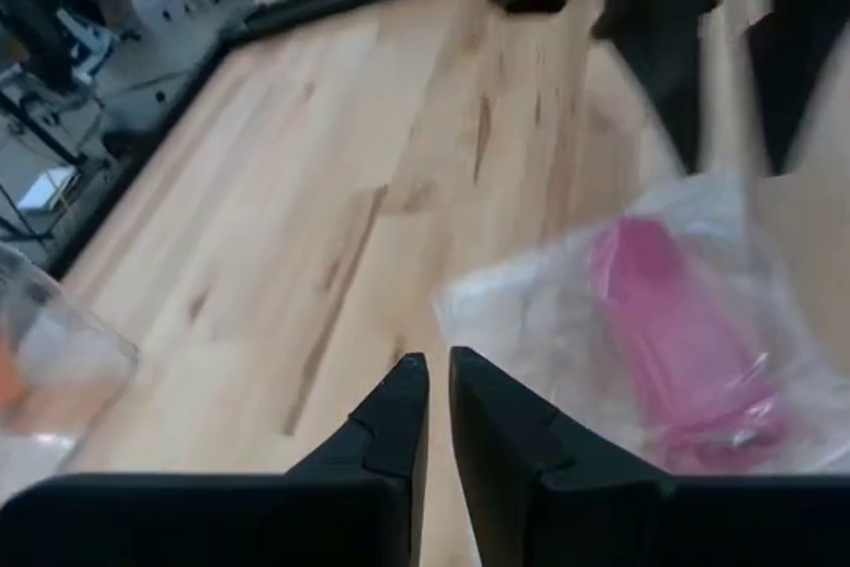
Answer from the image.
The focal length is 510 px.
does the gripper need to shift right to line up with the bag @ column 669, row 347
=> yes
20cm forward along the gripper axis — would that still leave it short of the bag @ column 669, row 347?
=> no
